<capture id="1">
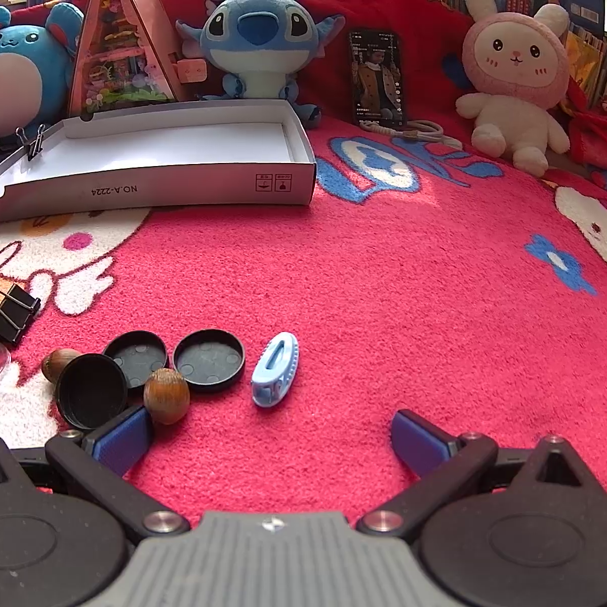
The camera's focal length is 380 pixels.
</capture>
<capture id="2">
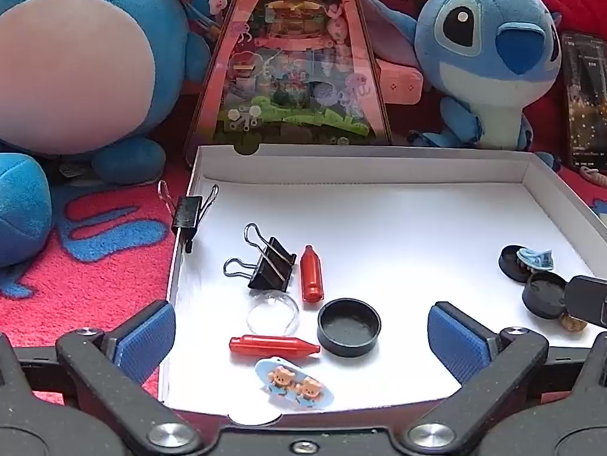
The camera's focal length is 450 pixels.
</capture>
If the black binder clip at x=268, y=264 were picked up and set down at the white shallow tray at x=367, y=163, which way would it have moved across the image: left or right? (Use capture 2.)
right

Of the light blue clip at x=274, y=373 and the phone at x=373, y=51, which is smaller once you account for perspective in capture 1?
light blue clip

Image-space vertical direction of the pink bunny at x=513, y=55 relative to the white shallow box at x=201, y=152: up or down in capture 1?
up

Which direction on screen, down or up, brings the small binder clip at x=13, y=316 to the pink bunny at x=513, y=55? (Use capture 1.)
up

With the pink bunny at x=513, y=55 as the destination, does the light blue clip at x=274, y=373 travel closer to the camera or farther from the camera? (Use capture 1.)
farther

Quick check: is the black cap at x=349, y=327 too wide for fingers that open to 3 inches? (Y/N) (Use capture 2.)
N.

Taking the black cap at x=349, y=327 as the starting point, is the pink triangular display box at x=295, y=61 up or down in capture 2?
up

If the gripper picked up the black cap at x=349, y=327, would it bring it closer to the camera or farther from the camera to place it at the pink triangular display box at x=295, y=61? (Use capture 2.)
farther

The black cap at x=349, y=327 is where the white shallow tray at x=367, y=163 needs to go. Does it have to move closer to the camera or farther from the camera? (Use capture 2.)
closer

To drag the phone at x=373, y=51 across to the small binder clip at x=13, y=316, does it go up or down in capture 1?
down

